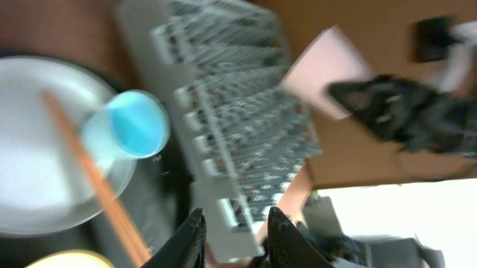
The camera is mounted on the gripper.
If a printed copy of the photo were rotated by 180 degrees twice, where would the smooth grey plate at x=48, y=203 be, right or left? left
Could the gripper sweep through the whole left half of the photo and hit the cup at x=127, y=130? yes
